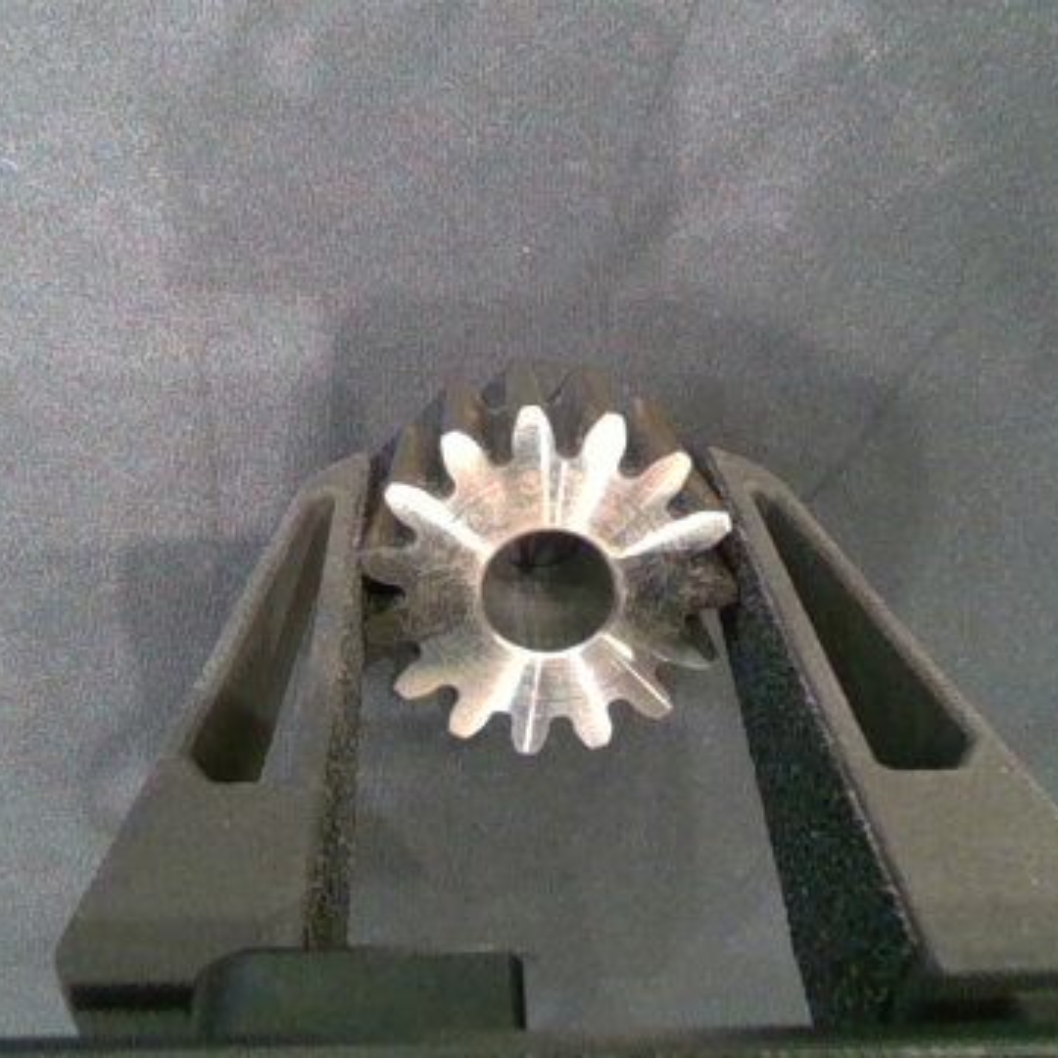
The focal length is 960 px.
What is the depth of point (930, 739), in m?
0.08
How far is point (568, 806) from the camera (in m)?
0.15
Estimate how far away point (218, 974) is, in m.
0.06
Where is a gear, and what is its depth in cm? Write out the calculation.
Location: (542, 606)
Endpoints: (366, 554), (695, 597)
Size in pixels = √((695 - 366)² + (597 - 554)²) = 332 px
True size ≈ 3.7 cm
Distance from the camera = focal length × true size / size in pixels = 960 × 3.7 / 332 = 10.7 cm
